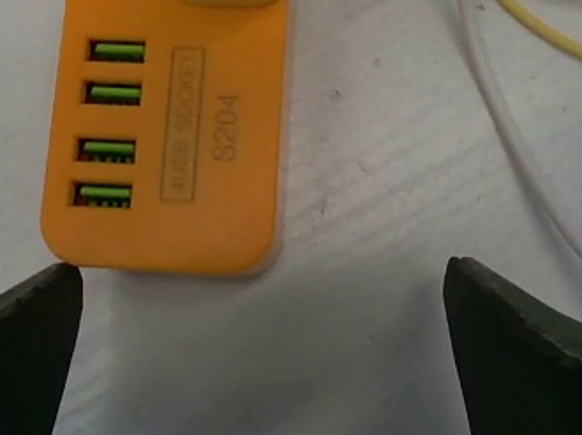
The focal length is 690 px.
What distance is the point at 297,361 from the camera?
16.7 centimetres

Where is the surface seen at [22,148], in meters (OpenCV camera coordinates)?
(-0.069, -0.018, 0.175)

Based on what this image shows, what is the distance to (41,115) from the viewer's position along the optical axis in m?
0.176

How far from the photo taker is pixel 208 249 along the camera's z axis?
0.139 metres

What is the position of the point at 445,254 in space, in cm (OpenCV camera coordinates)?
(3.7, 0.9, 16.8)

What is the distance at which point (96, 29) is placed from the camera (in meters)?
0.145

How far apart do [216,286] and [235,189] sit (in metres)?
0.038

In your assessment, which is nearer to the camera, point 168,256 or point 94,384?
point 168,256

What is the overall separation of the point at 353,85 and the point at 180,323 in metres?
0.073

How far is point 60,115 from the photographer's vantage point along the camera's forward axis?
0.144m

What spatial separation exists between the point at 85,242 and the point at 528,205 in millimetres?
104

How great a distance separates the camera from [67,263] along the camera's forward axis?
0.477 ft

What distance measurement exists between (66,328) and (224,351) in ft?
0.133

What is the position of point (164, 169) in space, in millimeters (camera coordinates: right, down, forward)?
(-26, -10, 141)

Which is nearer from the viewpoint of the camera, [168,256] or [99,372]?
[168,256]

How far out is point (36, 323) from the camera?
127 millimetres

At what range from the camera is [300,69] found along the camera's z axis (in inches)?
6.83

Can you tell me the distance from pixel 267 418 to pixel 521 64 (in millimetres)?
107

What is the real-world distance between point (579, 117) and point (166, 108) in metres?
0.102

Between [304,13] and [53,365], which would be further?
[304,13]

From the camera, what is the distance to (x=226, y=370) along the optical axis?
168 millimetres
